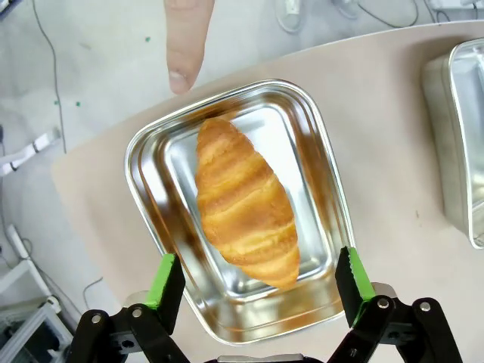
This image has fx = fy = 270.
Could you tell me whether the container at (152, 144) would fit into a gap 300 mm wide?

Yes

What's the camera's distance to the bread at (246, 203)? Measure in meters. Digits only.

0.181

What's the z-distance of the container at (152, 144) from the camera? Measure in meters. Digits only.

0.188

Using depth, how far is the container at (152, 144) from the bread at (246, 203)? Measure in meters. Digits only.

0.078

